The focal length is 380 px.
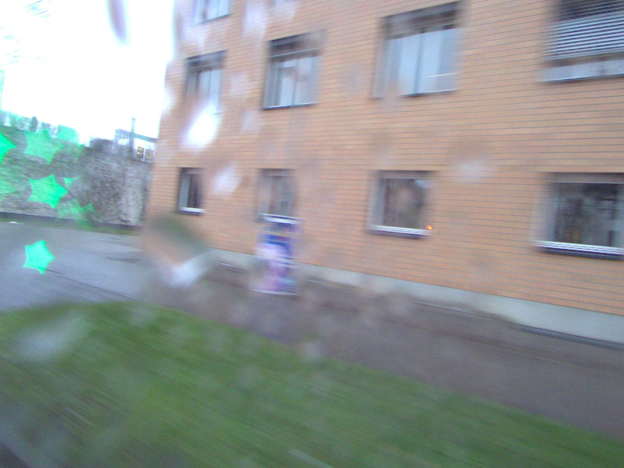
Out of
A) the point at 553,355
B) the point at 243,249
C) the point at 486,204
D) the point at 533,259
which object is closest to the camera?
the point at 553,355

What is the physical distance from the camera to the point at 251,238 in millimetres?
11690

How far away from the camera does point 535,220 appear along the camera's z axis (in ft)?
25.5

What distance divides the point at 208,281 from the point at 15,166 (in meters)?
24.7

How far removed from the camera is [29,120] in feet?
87.7

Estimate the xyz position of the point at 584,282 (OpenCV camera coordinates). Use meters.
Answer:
(5.19, 0.89, 7.28)

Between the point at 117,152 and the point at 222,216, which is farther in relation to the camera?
the point at 117,152

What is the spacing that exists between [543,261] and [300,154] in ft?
21.4

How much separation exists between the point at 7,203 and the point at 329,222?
2569 cm

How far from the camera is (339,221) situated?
10.1 m

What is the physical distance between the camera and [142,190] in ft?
111

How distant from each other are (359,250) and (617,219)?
7.78 m

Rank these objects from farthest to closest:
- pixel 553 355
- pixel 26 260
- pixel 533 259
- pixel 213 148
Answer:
pixel 213 148 > pixel 26 260 > pixel 533 259 > pixel 553 355

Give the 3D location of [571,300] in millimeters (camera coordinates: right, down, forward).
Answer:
(5009, 1234, 7366)

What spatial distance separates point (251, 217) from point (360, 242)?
3.73m

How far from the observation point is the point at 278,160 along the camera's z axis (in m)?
11.3

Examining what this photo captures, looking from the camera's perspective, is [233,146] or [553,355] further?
[233,146]

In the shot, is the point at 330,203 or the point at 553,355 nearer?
the point at 553,355

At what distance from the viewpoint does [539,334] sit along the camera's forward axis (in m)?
7.09

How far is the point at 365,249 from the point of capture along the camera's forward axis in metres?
9.70

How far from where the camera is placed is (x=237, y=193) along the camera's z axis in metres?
12.1

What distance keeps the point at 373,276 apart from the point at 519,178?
12.5 feet

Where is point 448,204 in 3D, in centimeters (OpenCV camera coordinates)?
(308, -64, 872)
